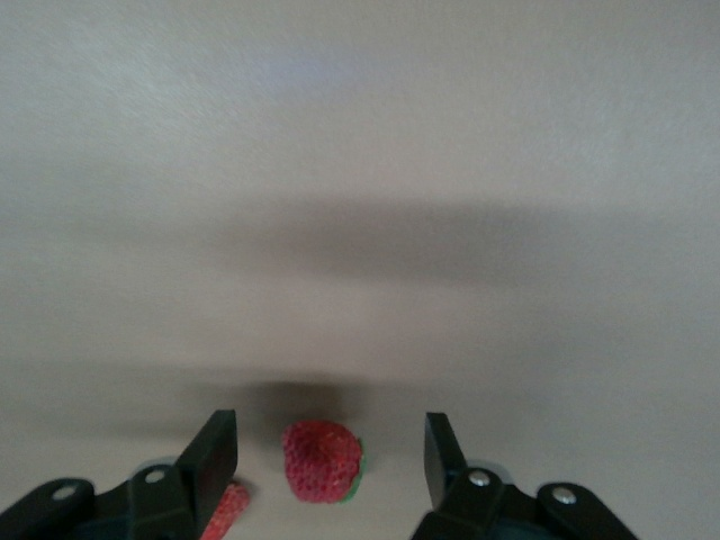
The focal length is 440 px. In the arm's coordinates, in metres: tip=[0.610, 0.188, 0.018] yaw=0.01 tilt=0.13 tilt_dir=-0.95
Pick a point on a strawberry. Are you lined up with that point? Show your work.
Strawberry: pixel (323, 459)
Spot straight below the gripper: (333, 399)
Gap right in the picture ≈ -0.004 m
Gap up in the picture ≈ -0.014 m
Picture right, in the arm's axes = (cos(yaw), sin(yaw)) = (cos(0.01), sin(0.01)) = (1.000, 0.010)
Picture up, in the arm's axes = (-sin(yaw), cos(yaw)) = (-0.010, 1.000)
Move = gap right × picture right + gap up × picture up = -0.004 × (1.000, 0.010) + (-0.014) × (-0.010, 1.000) = (-0.004, -0.014) m
Target = tip + move = (0.610, 0.188) + (-0.004, -0.014) = (0.606, 0.174) m
Distance to move = √((-0.004)² + (-0.014)²) = 0.015 m
Lined up (within 0.02 m)? 0.015 < 0.02, so yes
